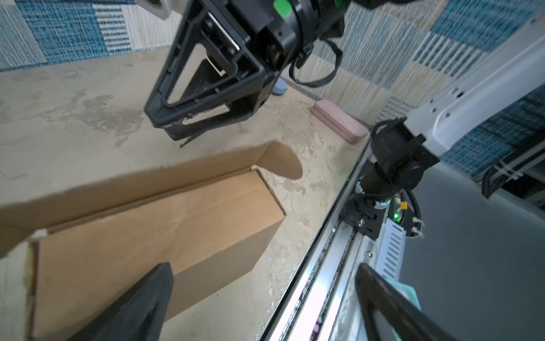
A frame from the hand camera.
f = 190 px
Query: The pink case or the box: which one is nearer the camera? Tell me briefly.
Result: The box.
